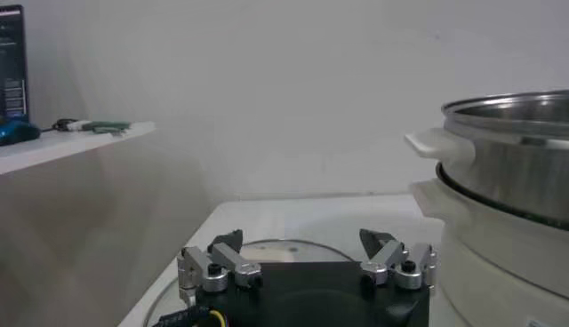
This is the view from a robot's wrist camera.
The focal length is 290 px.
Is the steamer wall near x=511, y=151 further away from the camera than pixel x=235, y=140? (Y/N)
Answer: N
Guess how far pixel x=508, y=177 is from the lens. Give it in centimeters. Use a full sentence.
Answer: The range from the camera to pixel x=508, y=177 is 22.2 centimeters.
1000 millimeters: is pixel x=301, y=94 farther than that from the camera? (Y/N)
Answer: N
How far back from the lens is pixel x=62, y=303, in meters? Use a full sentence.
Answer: The depth of pixel x=62, y=303 is 0.879 meters.
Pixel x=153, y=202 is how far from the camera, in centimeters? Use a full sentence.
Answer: The distance between the lens and pixel x=153, y=202 is 74.5 centimeters.
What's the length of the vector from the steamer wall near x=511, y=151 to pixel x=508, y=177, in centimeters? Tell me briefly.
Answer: Straight-line distance, the steamer wall near x=511, y=151 to pixel x=508, y=177: 2.1 centimeters.
